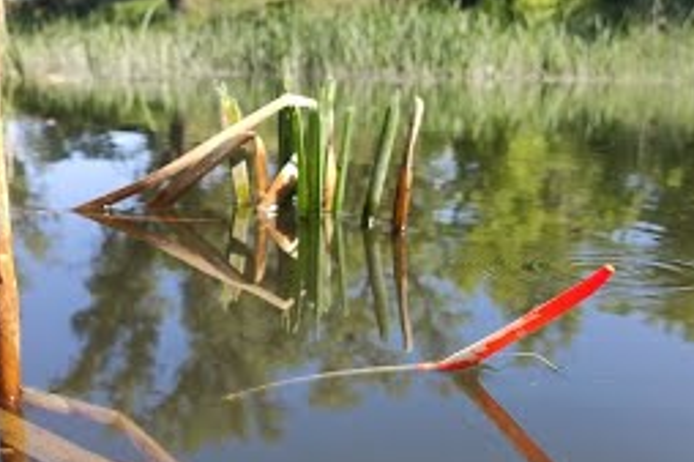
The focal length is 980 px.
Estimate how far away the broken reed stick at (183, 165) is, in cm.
77.3
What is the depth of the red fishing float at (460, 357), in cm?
43.2
